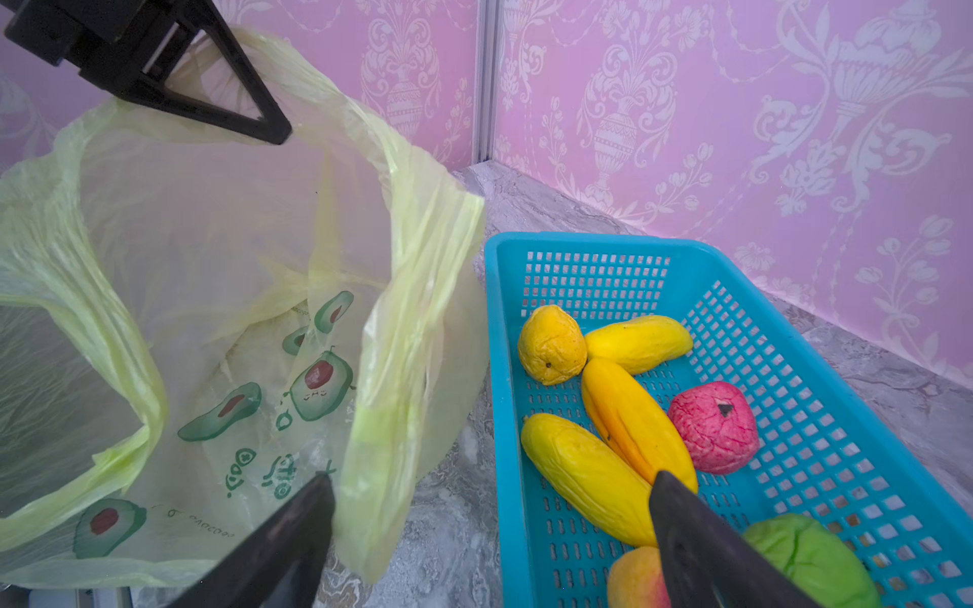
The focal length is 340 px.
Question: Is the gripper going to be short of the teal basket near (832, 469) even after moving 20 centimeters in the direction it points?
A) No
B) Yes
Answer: A

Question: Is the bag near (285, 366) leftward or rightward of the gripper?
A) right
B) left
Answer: B

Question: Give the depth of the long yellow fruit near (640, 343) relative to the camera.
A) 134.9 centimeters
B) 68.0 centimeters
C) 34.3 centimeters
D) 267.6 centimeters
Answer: C

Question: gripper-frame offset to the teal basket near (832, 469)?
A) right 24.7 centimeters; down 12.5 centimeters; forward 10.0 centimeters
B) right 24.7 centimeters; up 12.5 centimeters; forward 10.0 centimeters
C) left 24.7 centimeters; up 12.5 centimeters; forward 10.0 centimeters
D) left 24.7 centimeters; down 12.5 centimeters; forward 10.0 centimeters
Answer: A

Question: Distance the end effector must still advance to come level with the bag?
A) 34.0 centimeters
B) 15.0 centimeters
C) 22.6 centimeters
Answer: C

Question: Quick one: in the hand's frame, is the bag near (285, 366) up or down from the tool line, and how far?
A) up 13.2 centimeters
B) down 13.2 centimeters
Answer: B

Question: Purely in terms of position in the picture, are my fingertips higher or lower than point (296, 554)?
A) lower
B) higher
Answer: B

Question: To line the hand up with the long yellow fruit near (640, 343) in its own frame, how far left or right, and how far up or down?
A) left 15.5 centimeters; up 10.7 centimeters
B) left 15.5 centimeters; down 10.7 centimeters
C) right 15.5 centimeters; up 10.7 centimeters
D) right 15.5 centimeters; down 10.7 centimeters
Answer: D

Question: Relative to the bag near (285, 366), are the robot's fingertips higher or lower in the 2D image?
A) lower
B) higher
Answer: A

